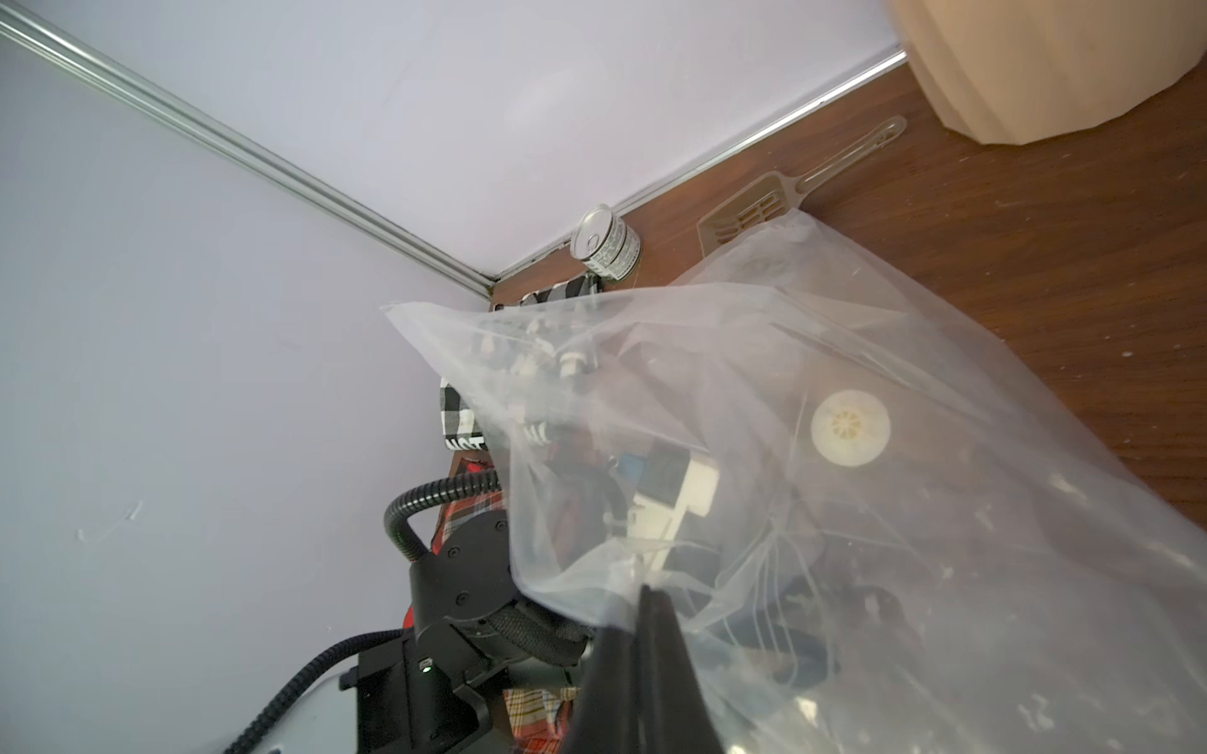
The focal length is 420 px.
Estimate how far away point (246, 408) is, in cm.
64.4
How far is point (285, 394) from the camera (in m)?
0.681
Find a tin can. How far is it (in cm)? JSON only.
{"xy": [605, 242], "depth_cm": 57.9}
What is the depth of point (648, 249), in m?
0.606
